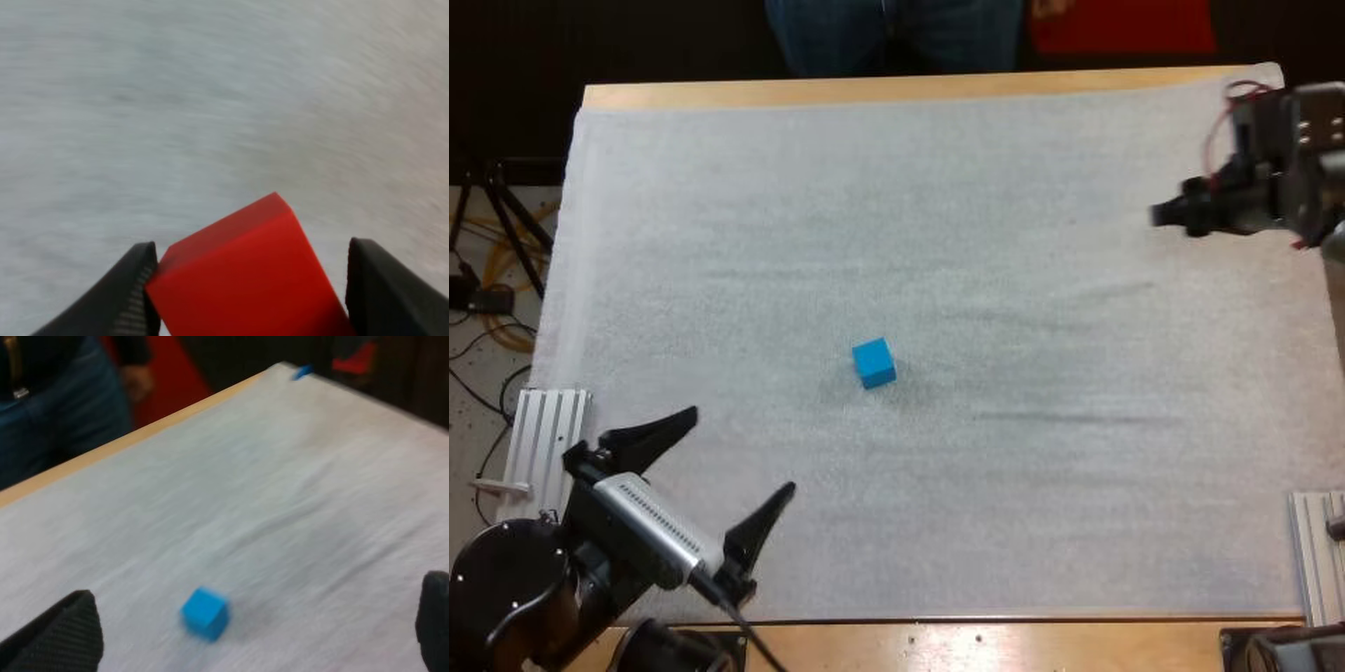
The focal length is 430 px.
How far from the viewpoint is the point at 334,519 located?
559 mm

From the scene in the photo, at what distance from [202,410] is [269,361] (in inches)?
18.82

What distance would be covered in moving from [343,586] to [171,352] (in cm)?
73.0

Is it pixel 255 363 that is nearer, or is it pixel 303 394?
pixel 303 394

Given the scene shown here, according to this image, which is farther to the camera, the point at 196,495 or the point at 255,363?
the point at 255,363

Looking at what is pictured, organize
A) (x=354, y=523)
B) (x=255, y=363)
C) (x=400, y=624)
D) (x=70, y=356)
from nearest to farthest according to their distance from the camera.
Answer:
(x=400, y=624)
(x=354, y=523)
(x=70, y=356)
(x=255, y=363)

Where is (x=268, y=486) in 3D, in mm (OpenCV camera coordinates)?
(53, -36, 626)

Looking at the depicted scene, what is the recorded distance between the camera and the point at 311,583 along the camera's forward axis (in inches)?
19.13

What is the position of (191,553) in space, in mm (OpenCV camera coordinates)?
(-52, 54, 553)

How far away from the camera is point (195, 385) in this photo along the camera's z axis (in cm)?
107.4

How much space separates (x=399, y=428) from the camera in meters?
0.695

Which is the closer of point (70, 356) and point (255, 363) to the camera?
point (70, 356)

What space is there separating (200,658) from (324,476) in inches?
12.70

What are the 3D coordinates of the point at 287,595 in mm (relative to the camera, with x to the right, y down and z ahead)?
(61, 94, 479)

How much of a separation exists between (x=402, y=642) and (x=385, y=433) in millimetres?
382

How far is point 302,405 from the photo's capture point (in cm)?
79.0

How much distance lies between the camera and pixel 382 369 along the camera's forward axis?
1.138 meters

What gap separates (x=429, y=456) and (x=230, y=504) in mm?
305

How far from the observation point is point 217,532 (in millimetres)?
572

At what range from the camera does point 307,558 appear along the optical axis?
20.36 inches

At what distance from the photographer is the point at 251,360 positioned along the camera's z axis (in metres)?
1.160

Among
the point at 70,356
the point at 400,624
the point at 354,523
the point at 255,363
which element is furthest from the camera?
the point at 255,363

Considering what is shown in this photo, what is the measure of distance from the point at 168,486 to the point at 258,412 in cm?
24.2
